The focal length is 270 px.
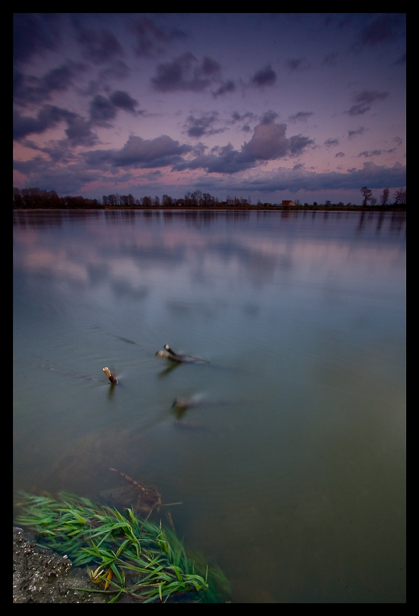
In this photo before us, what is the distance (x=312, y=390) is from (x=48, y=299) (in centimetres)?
618

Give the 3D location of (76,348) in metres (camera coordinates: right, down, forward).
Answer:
(-2.16, 0.65, 4.44)

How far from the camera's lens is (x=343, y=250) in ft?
45.4

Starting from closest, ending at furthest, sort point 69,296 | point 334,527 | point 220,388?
point 334,527 → point 220,388 → point 69,296

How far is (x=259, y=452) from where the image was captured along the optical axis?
2650 millimetres

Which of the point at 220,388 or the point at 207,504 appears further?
the point at 220,388

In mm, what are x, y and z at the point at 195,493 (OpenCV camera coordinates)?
(-117, 1542, 2264)

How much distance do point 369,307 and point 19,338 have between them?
7.20 m

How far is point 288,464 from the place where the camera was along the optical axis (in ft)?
8.31

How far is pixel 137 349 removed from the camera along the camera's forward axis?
14.7 feet

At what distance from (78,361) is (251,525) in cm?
313

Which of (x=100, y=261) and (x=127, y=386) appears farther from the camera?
(x=100, y=261)

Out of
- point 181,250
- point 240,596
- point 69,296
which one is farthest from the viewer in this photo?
point 181,250

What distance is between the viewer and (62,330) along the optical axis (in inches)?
198

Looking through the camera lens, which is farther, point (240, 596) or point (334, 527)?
point (334, 527)

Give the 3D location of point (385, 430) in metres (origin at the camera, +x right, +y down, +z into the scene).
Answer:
(1.88, 1.31, 2.92)

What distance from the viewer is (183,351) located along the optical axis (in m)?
4.44

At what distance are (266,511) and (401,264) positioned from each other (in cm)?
1160

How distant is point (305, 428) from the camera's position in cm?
295

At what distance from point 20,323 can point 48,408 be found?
2.92 metres

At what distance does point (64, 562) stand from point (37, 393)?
216 centimetres

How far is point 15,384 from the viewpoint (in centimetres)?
351

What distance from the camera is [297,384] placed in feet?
12.0
